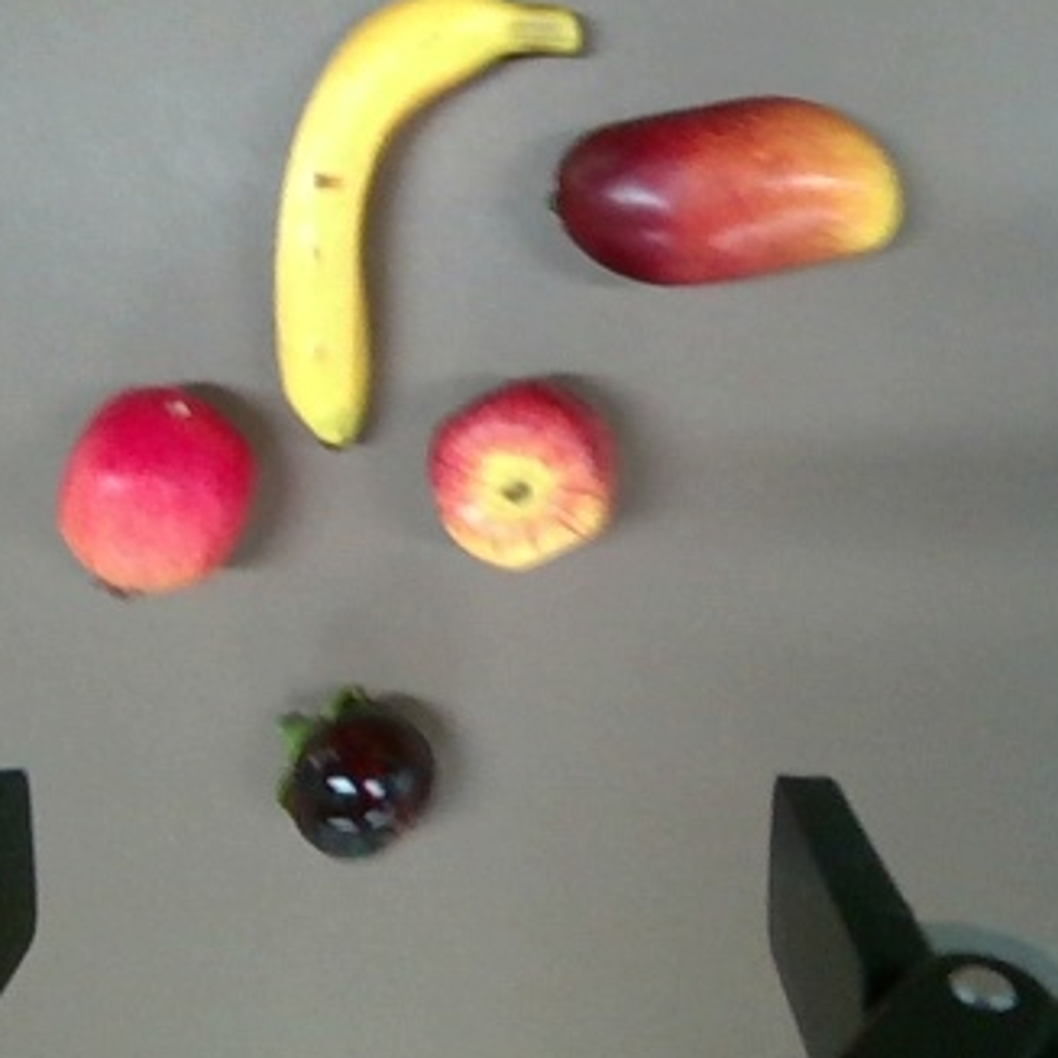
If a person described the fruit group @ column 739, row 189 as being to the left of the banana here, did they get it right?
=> No.
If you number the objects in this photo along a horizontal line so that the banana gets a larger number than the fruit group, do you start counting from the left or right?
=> Right.
